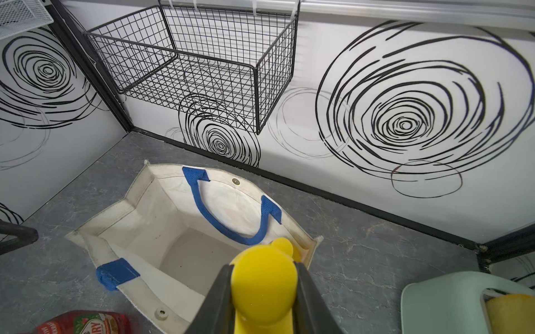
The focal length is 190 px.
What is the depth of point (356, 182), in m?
0.502
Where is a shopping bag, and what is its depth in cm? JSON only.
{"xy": [190, 215], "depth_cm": 42.5}
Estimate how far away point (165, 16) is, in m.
0.354
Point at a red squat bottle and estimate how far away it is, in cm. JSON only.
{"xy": [75, 321], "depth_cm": 28.5}
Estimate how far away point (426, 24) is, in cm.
25.1
